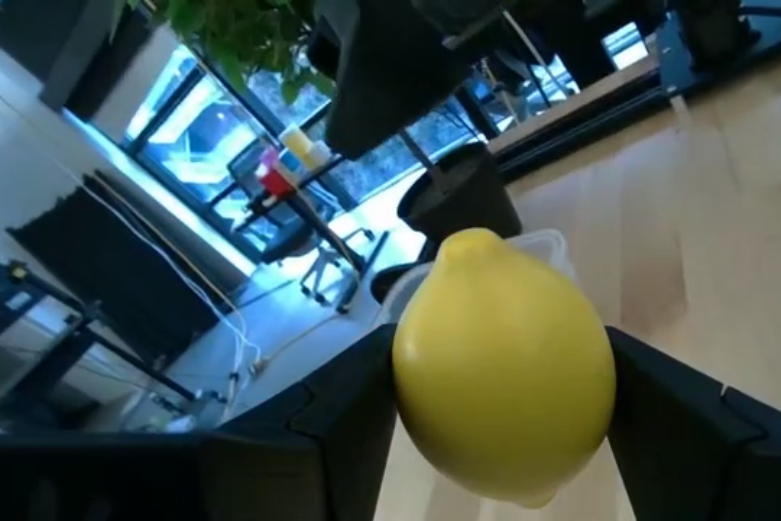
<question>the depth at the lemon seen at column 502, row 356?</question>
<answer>It's 0.084 m away.</answer>
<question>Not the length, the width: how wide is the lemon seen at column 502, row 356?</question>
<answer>Roughly 0.045 m.</answer>
